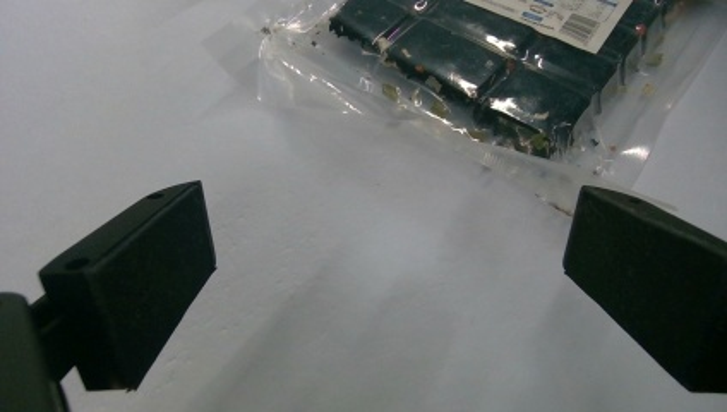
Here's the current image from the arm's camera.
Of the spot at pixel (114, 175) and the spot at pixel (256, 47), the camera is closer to the spot at pixel (114, 175).
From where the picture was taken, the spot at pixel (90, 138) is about 17.3 centimetres away.
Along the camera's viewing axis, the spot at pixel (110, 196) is 15.5 centimetres out.
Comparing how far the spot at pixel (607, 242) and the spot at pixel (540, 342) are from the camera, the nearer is the spot at pixel (607, 242).
